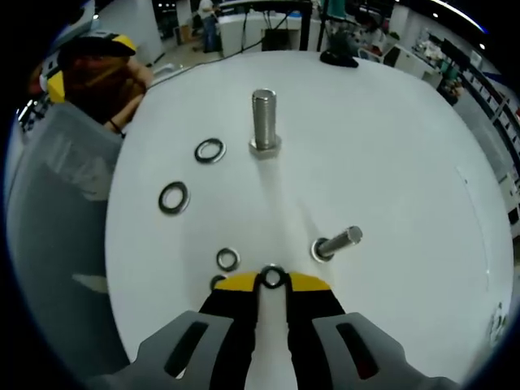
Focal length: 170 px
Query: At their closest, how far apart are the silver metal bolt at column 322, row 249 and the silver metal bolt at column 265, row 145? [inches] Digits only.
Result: 3.5
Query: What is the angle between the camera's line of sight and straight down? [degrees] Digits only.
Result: 27
